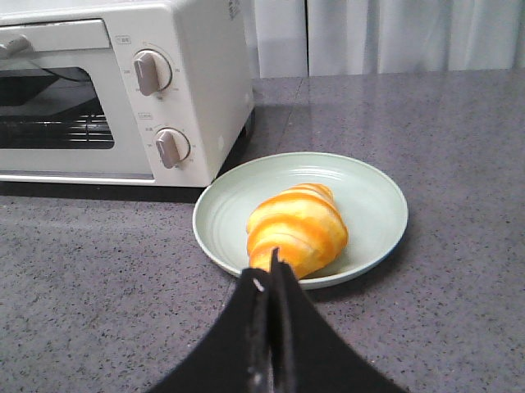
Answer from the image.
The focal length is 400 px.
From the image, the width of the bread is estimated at 76 mm.
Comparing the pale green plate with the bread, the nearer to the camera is the bread.
